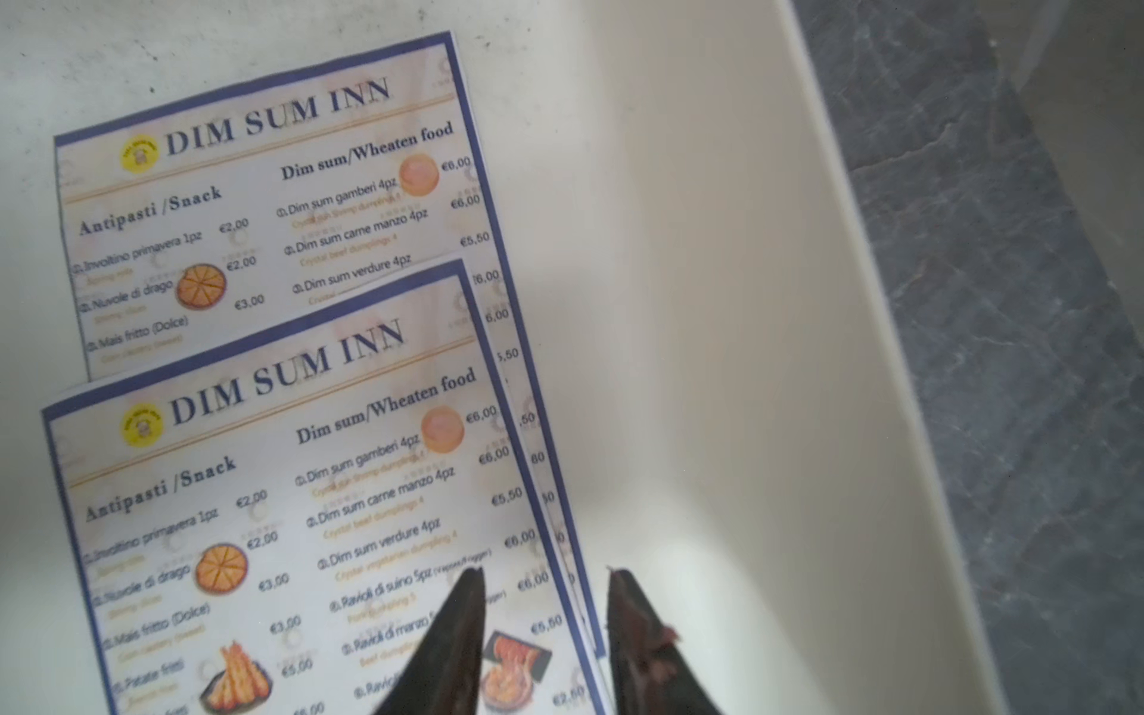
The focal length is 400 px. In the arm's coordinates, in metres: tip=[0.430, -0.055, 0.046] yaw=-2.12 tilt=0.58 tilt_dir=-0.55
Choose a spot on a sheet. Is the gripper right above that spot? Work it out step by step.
Sheet: pixel (291, 478)
Where the gripper would land: (553, 549)
Gap right in the image: about -0.080 m
Gap up in the image: about 0.019 m
Image right, in the arm's axes = (cos(yaw), sin(yaw)) = (cos(-2.12), sin(-2.12)) = (-0.522, -0.853)
Image up, in the arm's axes = (-sin(yaw), cos(yaw)) = (0.853, -0.522)
Move = gap right * image right + gap up * image up = -0.080 * (-0.522, -0.853) + 0.019 * (0.853, -0.522) = (0.058, 0.058) m
Goal = tip + move = (0.430, -0.055) + (0.058, 0.058) = (0.488, 0.003) m
Length of the move = sqrt(0.058^2 + 0.058^2) = 0.082 m
Lined up (within 0.02 m)? 0.082 >= 0.02, so no
